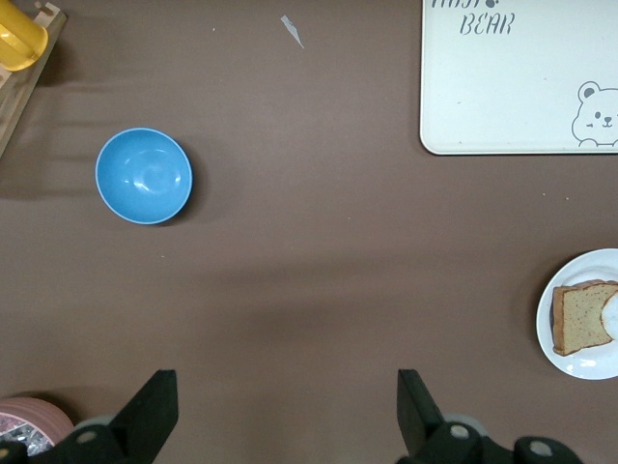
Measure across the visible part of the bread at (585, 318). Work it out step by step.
Actual span ≈ 11.0 cm
Edges: (585, 282), (585, 347)
Span in the image = 347 - 282 = 65 px
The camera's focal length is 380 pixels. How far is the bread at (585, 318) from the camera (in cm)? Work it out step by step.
Depth = focal length × actual span / span in the image = 380 × 11.0 / 65 = 64.3 cm
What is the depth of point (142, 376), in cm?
62.0
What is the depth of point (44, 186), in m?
0.569
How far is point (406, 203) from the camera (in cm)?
59.6
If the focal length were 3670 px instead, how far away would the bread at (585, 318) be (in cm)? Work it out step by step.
Depth = focal length × actual span / span in the image = 3670 × 11.0 / 65 = 621.1 cm
